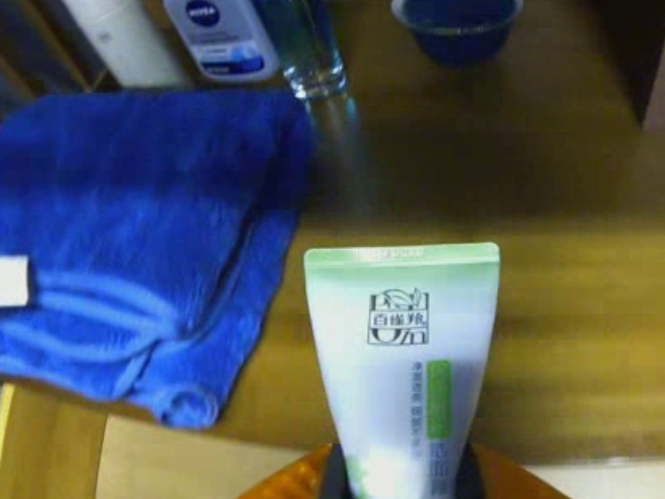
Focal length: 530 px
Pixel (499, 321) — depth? 8.5 in.
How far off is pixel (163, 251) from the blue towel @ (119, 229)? 1.1 in.
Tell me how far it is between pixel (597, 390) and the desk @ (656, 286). 2.4 in.
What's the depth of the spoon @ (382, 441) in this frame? I don't see any spoon in this image.
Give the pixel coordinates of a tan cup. I can't find the tan cup in this picture.
